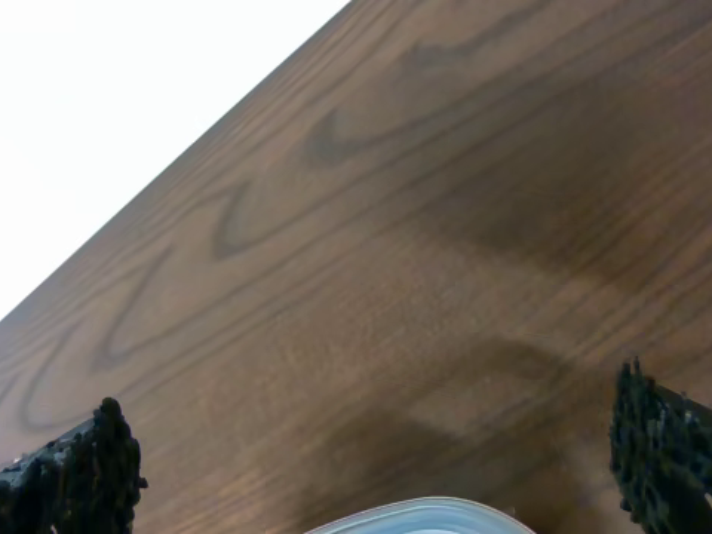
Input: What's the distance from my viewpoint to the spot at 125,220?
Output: 38.1 cm.
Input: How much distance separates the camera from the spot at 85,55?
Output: 26.7 cm.
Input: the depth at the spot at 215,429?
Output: 28.9 cm.
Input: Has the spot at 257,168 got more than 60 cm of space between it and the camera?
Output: No.
